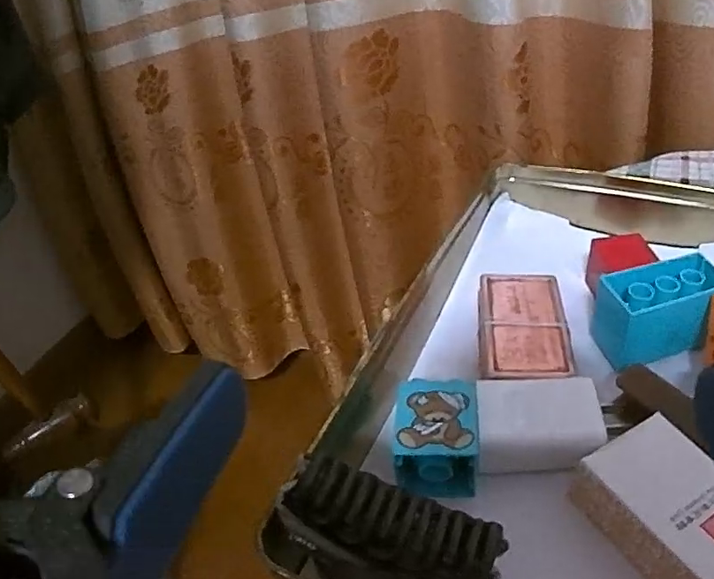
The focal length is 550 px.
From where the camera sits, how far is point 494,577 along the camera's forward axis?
5.81 inches

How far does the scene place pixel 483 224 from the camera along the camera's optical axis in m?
0.338

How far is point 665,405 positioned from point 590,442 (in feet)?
0.116

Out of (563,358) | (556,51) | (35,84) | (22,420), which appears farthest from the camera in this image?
(22,420)

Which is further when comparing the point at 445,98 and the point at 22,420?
the point at 22,420

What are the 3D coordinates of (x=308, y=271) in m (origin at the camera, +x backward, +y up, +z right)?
(-0.830, 0.027, -0.074)

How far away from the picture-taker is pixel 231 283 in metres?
0.963

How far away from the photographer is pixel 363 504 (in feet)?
0.510

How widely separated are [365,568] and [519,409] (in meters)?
0.094

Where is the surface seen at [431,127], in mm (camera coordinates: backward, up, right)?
(-668, 208, 93)

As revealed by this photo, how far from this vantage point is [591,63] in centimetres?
48.8

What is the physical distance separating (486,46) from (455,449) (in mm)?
424

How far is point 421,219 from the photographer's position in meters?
0.733

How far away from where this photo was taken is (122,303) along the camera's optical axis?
1.205 metres

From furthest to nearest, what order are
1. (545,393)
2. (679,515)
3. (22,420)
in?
(22,420) > (545,393) > (679,515)

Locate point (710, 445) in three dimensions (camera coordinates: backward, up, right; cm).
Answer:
(-8.8, -3.4, 6.8)

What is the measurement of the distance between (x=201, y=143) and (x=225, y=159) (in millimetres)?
50

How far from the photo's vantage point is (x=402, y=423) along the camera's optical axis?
0.202 meters

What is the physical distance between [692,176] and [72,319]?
4.509 feet

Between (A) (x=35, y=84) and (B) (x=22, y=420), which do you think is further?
(B) (x=22, y=420)

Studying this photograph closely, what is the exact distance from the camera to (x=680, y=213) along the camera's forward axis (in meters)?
0.297

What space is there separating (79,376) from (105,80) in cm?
75.0

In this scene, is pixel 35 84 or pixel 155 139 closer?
pixel 35 84
